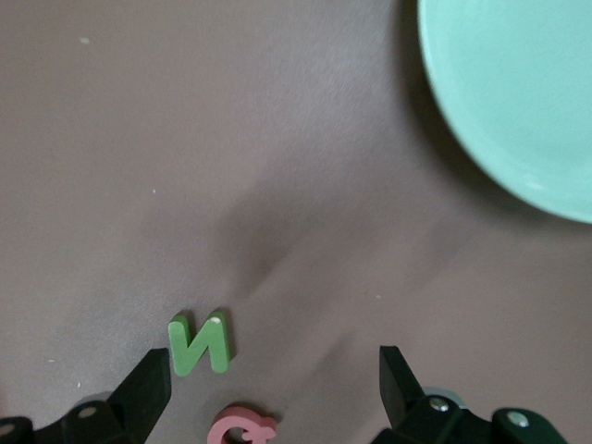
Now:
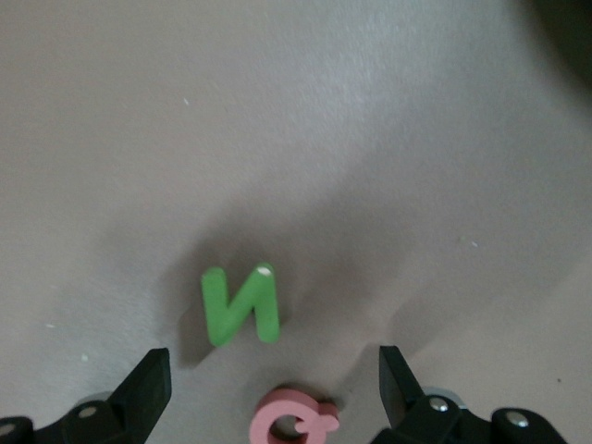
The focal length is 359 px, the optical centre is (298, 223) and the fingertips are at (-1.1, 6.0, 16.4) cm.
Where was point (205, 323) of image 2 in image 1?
[171, 358]
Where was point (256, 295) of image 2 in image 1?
[210, 337]
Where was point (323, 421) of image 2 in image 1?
[263, 431]
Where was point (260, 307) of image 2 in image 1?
[213, 346]
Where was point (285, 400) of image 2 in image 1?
[234, 416]
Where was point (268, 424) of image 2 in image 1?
[222, 434]
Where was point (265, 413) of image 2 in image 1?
[220, 426]
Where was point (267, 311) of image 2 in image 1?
[219, 349]
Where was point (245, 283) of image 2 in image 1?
[201, 329]
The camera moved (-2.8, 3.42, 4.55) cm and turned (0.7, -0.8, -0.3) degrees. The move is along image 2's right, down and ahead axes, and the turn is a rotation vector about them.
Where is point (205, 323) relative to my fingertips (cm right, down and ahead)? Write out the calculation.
Match in image 1: (171, 358)
Lens distortion: small
Without the rotation = (171, 358) rotated by (-0.7, 0.8, 0.3) degrees = (175, 362)
Shift in y = 362 - 323 = 39 px
Pixels from centre = 362 - 223 = 139 px
Depth = (focal length * move down - pixels from centre * move ahead) / shift = (359 * 3.42 - 139 * 4.55) / 39 = (1227.78 - 632.45) / 39 = 595.33 / 39 = 15.3 cm
Right of the camera = (x - centre x) * depth / focal length = (205 - 298) * 15.3 / 359 = -4.0 cm
Down from the camera = (y - centre y) * depth / focal length = (323 - 223) * 15.3 / 359 = 4.3 cm
Offset = (right, down, depth) - fingertips = (-4.0, 4.3, 15.3) - (-1.1, 6.0, 16.4) = (-2.9, -1.7, -1.1) cm
Would closing now pinch that exact spot? no
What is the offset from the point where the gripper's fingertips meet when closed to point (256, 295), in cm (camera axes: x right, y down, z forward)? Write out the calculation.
Match in image 1: (210, 337)
Lens distortion: small
Without the rotation = (210, 337) rotated by (-0.7, 0.8, 0.3) degrees = (214, 341)
Shift in y = 341 - 295 = 46 px
Pixels from centre = 341 - 223 = 118 px
Depth = (focal length * move down - pixels from centre * move ahead) / shift = (359 * 3.42 - 118 * 4.55) / 46 = (1227.78 - 536.9) / 46 = 690.88 / 46 = 15.0 cm
Right of the camera = (x - centre x) * depth / focal length = (256 - 298) * 15.0 / 359 = -1.8 cm
Down from the camera = (y - centre y) * depth / focal length = (295 - 223) * 15.0 / 359 = 3.0 cm
Offset = (right, down, depth) - fingertips = (-1.8, 3.0, 15.0) - (-1.1, 6.0, 16.4) = (-0.7, -3.0, -1.4) cm
Would closing now pinch that exact spot? no
